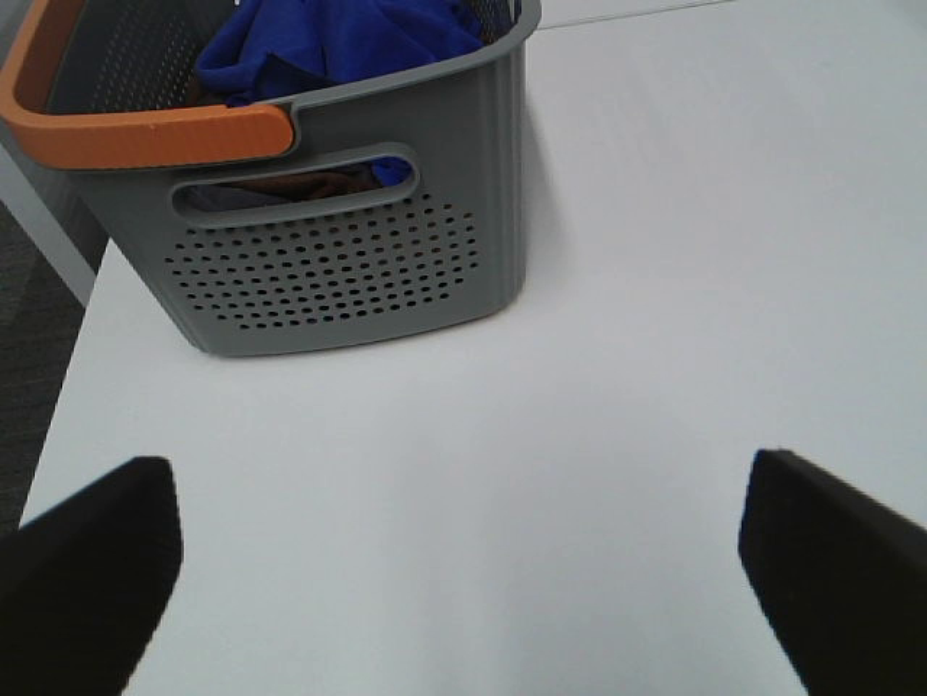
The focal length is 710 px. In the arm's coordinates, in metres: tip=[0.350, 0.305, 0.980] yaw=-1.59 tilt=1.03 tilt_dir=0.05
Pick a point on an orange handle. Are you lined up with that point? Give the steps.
Orange handle: at (136, 134)
Going straight down, the gripper lands: below the image
Gap right in the image: about -0.146 m
Gap up in the image: about 0.204 m
Image right, in the arm's axes = (cos(yaw), sin(yaw)) = (cos(-1.59), sin(-1.59)) = (-0.019, -1.000)
Image up, in the arm's axes = (-sin(yaw), cos(yaw)) = (1.000, -0.019)
Move = gap right * image right + gap up * image up = -0.146 * (-0.019, -1.000) + 0.204 * (1.000, -0.019) = (0.207, 0.142) m
Target = tip + move = (0.350, 0.305) + (0.207, 0.142) = (0.557, 0.447) m
Length of the move = sqrt(0.207^2 + 0.142^2) = 0.251 m
Lined up (within 0.02 m)? 0.251 >= 0.02, so no
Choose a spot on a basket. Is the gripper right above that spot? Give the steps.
Basket: at (348, 261)
Going straight down, the gripper lands: below the image
Gap right in the image: about -0.077 m
Gap up in the image: about 0.219 m
Image right, in the arm's axes = (cos(yaw), sin(yaw)) = (cos(-1.59), sin(-1.59)) = (-0.019, -1.000)
Image up, in the arm's axes = (-sin(yaw), cos(yaw)) = (1.000, -0.019)
Move = gap right * image right + gap up * image up = -0.077 * (-0.019, -1.000) + 0.219 * (1.000, -0.019) = (0.220, 0.073) m
Target = tip + move = (0.350, 0.305) + (0.220, 0.073) = (0.570, 0.378) m
Length of the move = sqrt(0.220^2 + 0.073^2) = 0.232 m
Lined up (within 0.02 m)? 0.232 >= 0.02, so no
